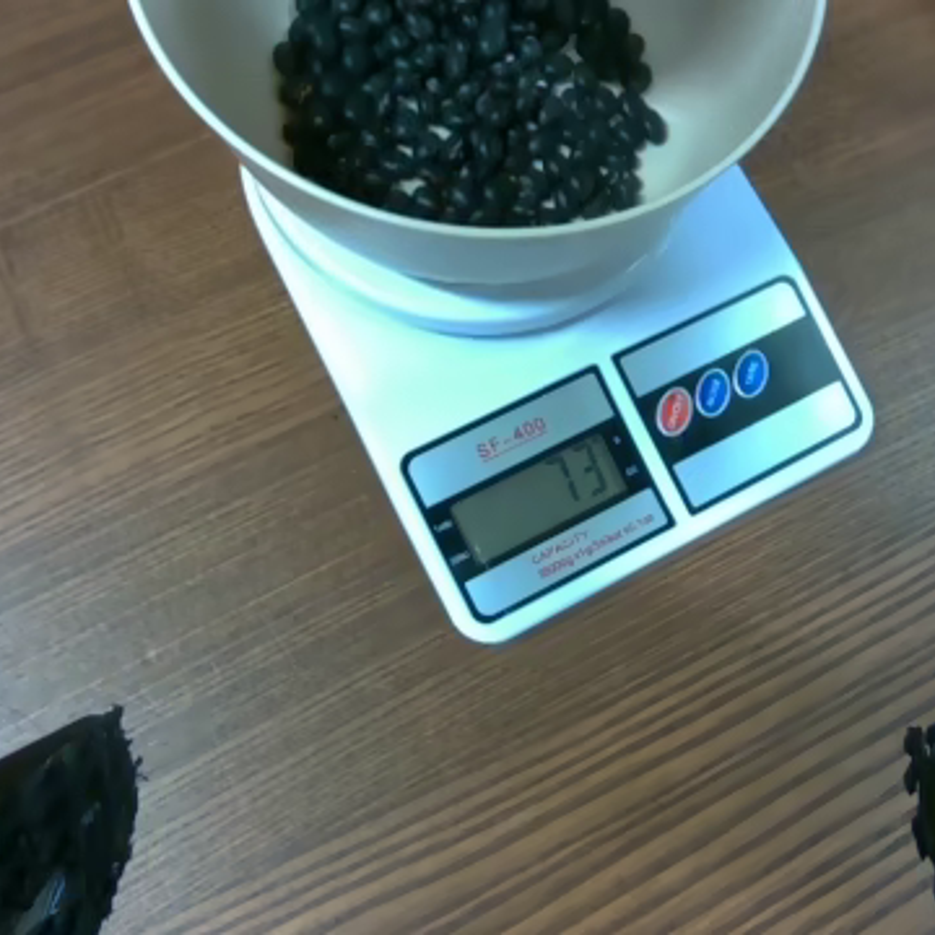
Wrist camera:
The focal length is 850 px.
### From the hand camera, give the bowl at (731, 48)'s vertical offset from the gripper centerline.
7.5 centimetres up

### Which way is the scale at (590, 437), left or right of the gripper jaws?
right

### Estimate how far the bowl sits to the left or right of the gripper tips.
5.3 centimetres right

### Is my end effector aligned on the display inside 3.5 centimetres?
nope

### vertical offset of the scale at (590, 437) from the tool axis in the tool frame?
3.2 centimetres down

